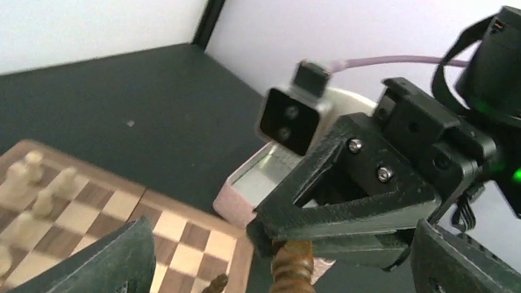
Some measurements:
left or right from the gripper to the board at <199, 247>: left
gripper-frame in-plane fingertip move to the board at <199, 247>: left 9.4cm, then down 21.6cm
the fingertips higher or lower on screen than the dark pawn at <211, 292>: higher
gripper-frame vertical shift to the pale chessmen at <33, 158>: down 10.3cm
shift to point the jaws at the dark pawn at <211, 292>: left 7.0cm, then down 21.4cm
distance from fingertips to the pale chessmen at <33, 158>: 33.8cm
